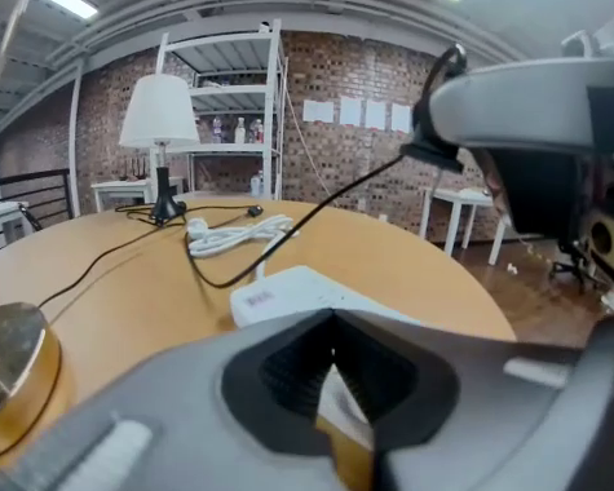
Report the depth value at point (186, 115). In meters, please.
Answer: 0.36 meters
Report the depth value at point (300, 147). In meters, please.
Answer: 1.60 meters
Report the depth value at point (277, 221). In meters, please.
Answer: 0.36 meters
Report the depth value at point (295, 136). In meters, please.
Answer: 1.56 meters
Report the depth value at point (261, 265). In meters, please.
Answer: 0.23 meters
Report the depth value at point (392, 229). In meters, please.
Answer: 0.44 meters
